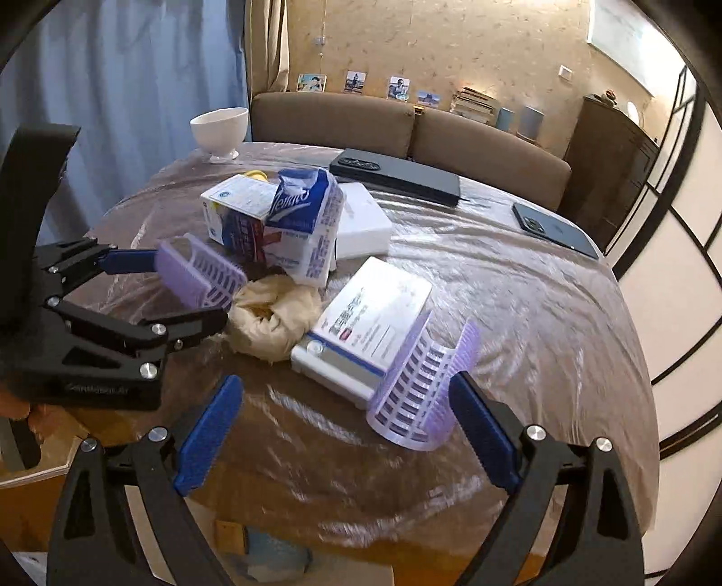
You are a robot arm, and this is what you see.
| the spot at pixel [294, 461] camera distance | 11.7 centimetres |
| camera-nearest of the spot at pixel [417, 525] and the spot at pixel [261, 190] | the spot at pixel [417, 525] |
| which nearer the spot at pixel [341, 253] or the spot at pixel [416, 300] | the spot at pixel [416, 300] |
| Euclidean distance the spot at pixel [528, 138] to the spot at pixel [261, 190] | 167.5 centimetres |
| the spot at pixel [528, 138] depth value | 112.0 centimetres |
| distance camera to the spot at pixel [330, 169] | 28.9 centimetres |
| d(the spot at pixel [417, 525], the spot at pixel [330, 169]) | 32.5 centimetres |
